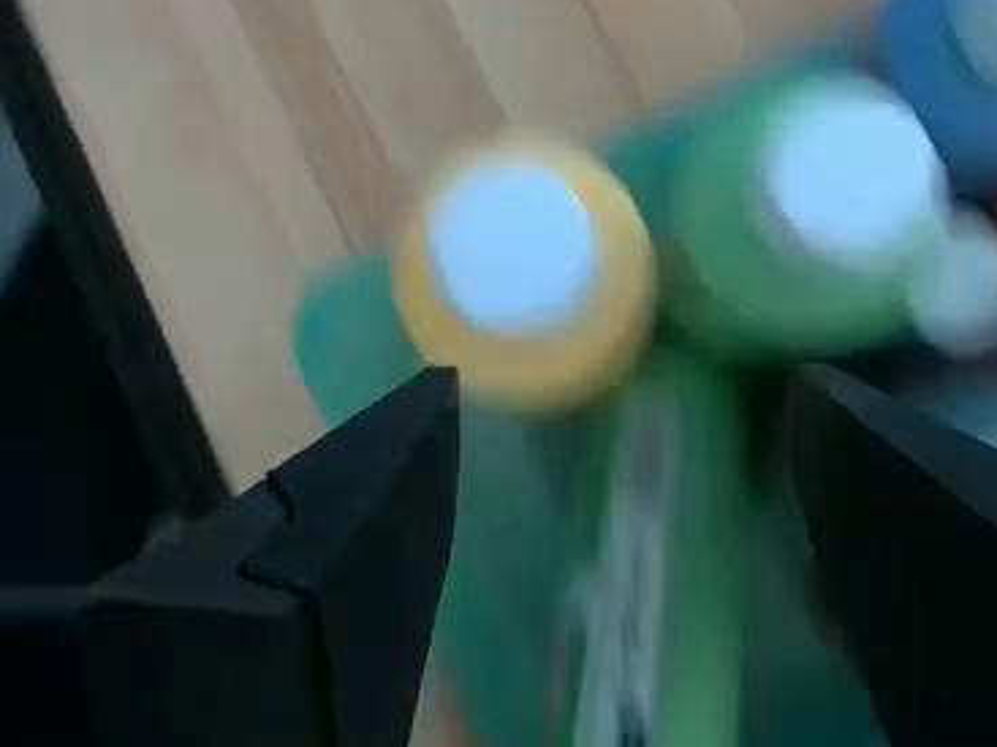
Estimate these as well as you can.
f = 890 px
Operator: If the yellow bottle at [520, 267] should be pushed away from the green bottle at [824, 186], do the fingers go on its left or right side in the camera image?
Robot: Right
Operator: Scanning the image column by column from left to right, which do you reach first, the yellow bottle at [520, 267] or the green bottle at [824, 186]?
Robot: The yellow bottle
